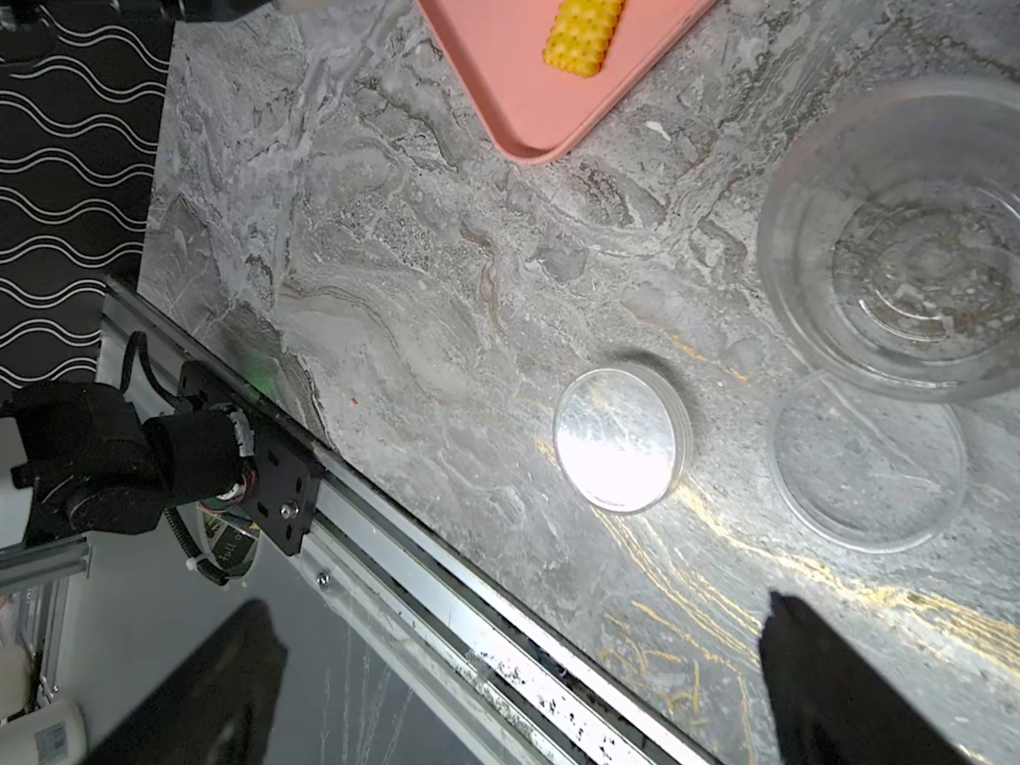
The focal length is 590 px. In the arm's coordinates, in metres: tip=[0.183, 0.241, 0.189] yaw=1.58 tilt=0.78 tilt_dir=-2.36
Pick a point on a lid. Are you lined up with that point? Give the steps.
Lid: pixel (869, 456)
Going straight down, the gripper lands at: (778, 457)
Error right in the image ≈ 0.033 m
Error up in the image ≈ 0.004 m
Image right, in the arm's axes = (cos(yaw), sin(yaw)) = (cos(1.58), sin(1.58)) = (-0.009, 1.000)
Image up, in the arm's axes = (-sin(yaw), cos(yaw)) = (-1.000, -0.009)
Move = error right × image right + error up × image up = 0.033 × (-0.009, 1.000) + 0.004 × (-1.000, -0.009) = (-0.004, 0.033) m
New position = tip + move = (0.183, 0.241) + (-0.004, 0.033) = (0.179, 0.274) m
Distance to move = √((-0.004)² + 0.033²) = 0.033 m
Lined up (within 0.02 m)? 0.033 ≥ 0.02, so no
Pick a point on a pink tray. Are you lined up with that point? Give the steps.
Pink tray: pixel (490, 17)
Going straight down, the gripper lands at: (778, 457)
Error right in the image ≈ -0.147 m
Error up in the image ≈ 0.214 m
Image right, in the arm's axes = (cos(yaw), sin(yaw)) = (cos(1.58), sin(1.58)) = (-0.009, 1.000)
Image up, in the arm's axes = (-sin(yaw), cos(yaw)) = (-1.000, -0.009)
Move = error right × image right + error up × image up = -0.147 × (-0.009, 1.000) + 0.214 × (-1.000, -0.009) = (-0.213, -0.149) m
New position = tip + move = (0.183, 0.241) + (-0.213, -0.149) = (-0.030, 0.092) m
Distance to move = √((-0.213)² + (-0.149)²) = 0.260 m
Lined up (within 0.02 m)? 0.260 ≥ 0.02, so no
